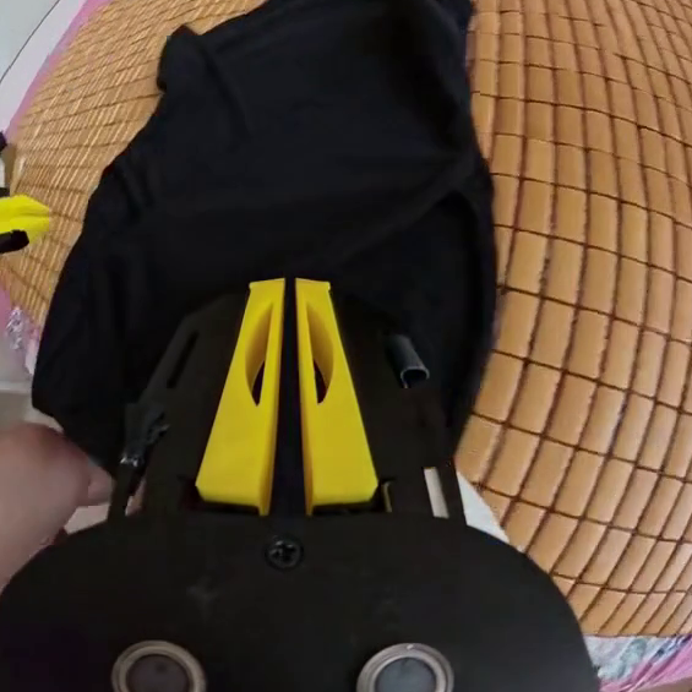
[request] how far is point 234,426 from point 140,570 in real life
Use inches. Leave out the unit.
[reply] 1.4
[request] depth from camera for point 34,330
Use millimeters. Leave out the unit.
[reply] 327
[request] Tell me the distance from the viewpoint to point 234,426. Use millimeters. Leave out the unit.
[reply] 71
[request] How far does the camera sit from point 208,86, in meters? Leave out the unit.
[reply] 0.264
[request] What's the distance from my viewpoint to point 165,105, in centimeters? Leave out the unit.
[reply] 27.0
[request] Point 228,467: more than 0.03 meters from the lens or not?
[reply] yes
